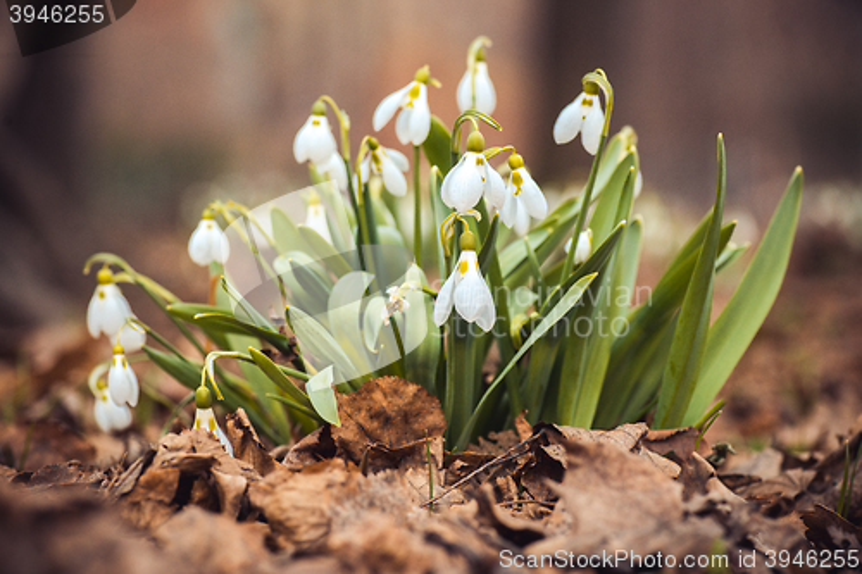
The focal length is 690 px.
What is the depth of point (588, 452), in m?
0.171
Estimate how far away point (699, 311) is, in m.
0.225
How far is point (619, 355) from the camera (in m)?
0.261
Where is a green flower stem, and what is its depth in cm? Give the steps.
Pixel: (418, 211)
Endpoints: (416, 145), (418, 266)
Size in the image = sqrt((418 - 416)^2 + (266 - 145)^2) = 121 px
True size ≈ 4.2 cm
Distance = focal length * true size / size in the image = 690 * 4.2 / 121 = 24.0 cm
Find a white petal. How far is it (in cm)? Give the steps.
Pixel: (474, 299)
Endpoints: (474, 254), (483, 330)
Size in the image = sqrt((483 - 474)^2 + (330 - 254)^2) = 77 px
True size ≈ 2.1 cm
Distance = focal length * true size / size in the image = 690 * 2.1 / 77 = 18.8 cm
